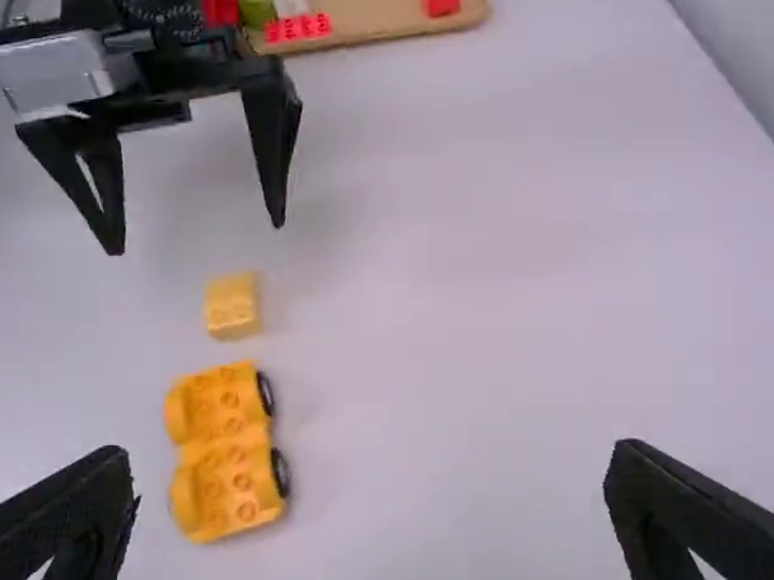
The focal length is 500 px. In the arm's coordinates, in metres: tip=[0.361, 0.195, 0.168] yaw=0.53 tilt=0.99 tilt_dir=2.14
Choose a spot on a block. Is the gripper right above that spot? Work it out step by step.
Block: pixel (232, 295)
Going straight down, the gripper lands at: (395, 542)
Offset right in the picture ≈ -0.103 m
Offset up in the picture ≈ 0.146 m
Picture right, in the arm's axes = (cos(yaw), sin(yaw)) = (cos(0.53), sin(0.53)) = (0.863, 0.506)
Picture up, in the arm's axes = (-sin(yaw), cos(yaw)) = (-0.506, 0.863)
Move = offset right × picture right + offset up × picture up = -0.103 × (0.863, 0.506) + 0.146 × (-0.506, 0.863) = (-0.163, 0.074) m
Goal = tip + move = (0.361, 0.195) + (-0.163, 0.074) = (0.198, 0.269) m
Distance to move = √((-0.163)² + 0.074²) = 0.179 m
Lined up (within 0.02 m)? 0.179 ≥ 0.02, so no
